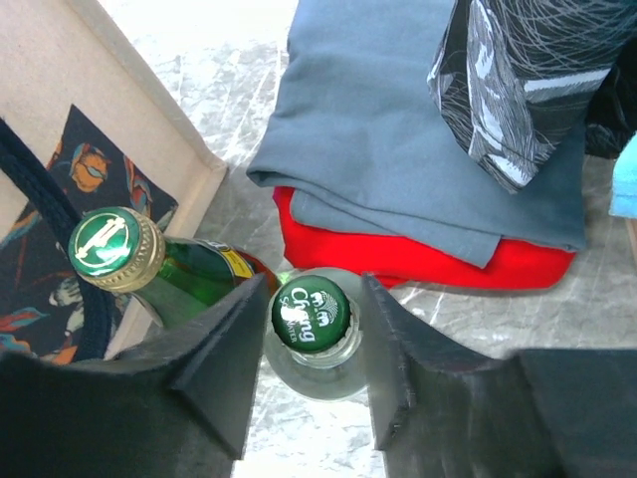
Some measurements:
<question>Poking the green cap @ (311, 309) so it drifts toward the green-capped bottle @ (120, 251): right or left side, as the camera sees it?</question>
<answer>right</answer>
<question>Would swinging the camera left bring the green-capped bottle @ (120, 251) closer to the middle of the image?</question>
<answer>yes</answer>
